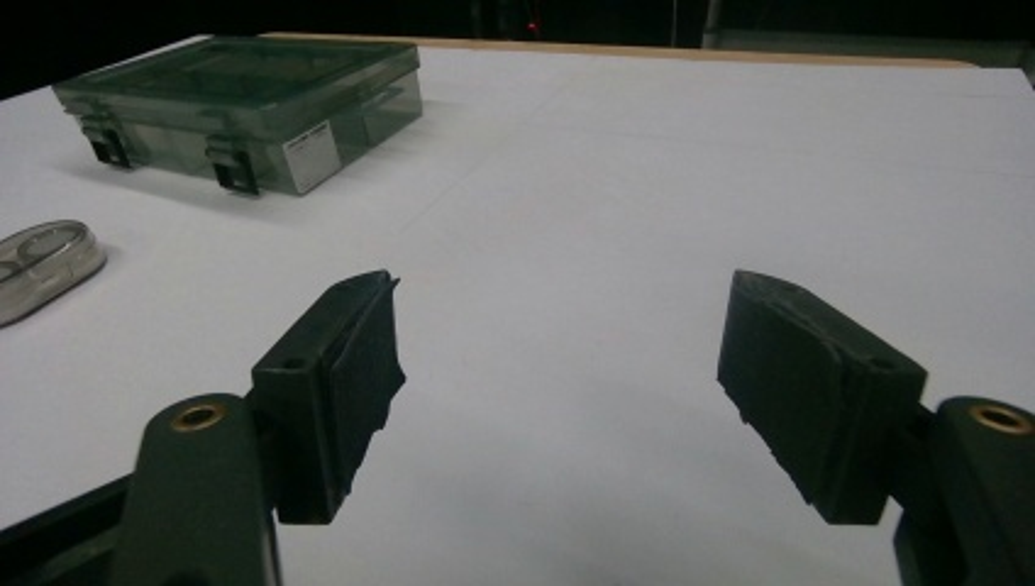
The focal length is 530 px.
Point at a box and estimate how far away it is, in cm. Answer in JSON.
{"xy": [252, 113], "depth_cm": 26.3}
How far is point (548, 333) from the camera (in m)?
0.197
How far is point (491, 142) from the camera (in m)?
0.329
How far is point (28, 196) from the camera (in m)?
0.324
